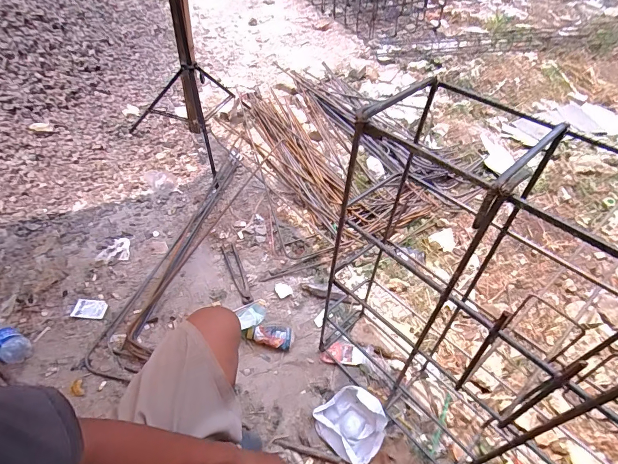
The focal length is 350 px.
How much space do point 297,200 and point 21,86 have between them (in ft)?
4.04

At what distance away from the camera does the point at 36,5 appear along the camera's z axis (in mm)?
1533

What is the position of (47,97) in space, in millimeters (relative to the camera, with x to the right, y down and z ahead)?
(-1121, -575, 1492)

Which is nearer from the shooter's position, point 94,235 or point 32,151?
point 94,235

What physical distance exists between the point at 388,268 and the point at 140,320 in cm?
80.0

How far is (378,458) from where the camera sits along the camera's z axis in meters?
0.84

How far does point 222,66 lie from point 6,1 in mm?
957

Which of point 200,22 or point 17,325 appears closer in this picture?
point 17,325

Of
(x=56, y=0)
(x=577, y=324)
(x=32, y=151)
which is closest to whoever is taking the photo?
(x=577, y=324)

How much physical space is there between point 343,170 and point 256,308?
0.76m

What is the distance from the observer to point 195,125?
154.9 centimetres

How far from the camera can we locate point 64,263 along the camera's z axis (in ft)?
3.62

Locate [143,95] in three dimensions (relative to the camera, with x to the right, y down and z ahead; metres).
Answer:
(-0.837, -0.691, 1.764)

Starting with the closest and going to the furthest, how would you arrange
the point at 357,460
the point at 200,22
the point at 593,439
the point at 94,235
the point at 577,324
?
the point at 357,460, the point at 593,439, the point at 577,324, the point at 94,235, the point at 200,22

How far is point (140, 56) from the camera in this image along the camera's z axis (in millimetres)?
1862

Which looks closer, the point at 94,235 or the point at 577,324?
the point at 577,324

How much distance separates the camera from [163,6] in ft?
7.52

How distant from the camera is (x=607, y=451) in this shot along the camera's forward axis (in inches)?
34.71

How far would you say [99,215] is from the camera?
125.9cm

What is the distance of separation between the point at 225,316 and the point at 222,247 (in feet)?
2.05

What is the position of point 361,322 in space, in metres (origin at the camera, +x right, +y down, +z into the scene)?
(0.163, 0.279, 1.088)

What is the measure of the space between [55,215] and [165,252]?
1.413ft

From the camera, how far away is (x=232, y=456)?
1.679 ft
